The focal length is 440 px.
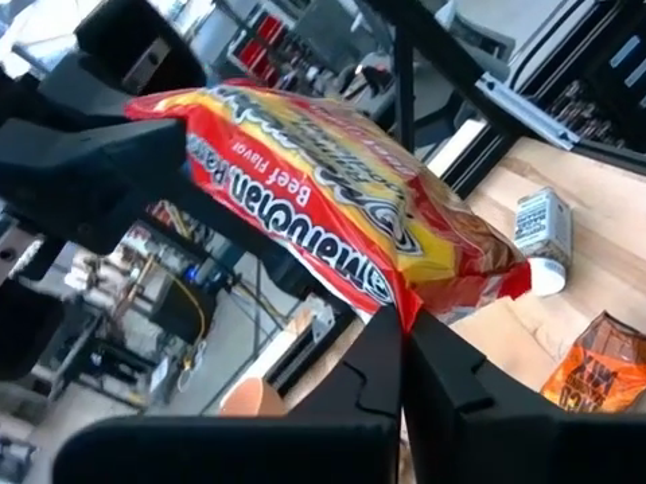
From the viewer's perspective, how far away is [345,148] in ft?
0.46

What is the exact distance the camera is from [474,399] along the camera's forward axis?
60 millimetres

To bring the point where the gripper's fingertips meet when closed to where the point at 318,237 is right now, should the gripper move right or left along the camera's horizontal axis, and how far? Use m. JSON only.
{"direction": "left", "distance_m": 0.020}

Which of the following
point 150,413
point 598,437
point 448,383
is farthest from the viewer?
point 150,413

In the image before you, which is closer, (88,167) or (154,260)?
(88,167)

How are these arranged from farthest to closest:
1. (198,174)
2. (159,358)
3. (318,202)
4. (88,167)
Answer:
(159,358)
(88,167)
(198,174)
(318,202)

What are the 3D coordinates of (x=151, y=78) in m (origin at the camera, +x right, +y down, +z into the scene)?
(-0.092, -0.088, 0.243)

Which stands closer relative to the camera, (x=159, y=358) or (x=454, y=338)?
(x=454, y=338)

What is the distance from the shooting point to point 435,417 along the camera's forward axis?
6.9cm

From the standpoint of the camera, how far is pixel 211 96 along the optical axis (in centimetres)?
15.3

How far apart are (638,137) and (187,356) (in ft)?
16.59

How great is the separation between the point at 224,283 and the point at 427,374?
4.130 feet

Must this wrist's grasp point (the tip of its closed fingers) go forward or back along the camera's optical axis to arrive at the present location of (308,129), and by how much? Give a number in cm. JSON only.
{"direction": "forward", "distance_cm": 3.8}

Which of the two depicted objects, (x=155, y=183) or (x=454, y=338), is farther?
(x=155, y=183)

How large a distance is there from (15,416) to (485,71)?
570.0 centimetres

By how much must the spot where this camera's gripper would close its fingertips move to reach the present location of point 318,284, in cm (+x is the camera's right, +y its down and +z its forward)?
(-2.5, 4.3, 54.2)

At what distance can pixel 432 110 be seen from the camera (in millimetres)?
1691

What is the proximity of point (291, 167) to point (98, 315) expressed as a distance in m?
5.45

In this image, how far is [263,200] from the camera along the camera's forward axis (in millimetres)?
133

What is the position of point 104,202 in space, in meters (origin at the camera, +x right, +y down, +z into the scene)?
(-0.092, -0.017, 0.192)

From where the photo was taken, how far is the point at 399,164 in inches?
5.69

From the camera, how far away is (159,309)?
4.96 m

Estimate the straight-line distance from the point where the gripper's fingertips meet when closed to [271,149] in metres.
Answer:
0.07

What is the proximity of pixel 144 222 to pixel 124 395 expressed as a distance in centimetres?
455.0

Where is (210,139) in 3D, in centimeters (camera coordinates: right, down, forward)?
(-3.7, -3.4, 14.8)

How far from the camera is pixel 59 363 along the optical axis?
477.4cm

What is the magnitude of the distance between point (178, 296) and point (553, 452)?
5382 mm
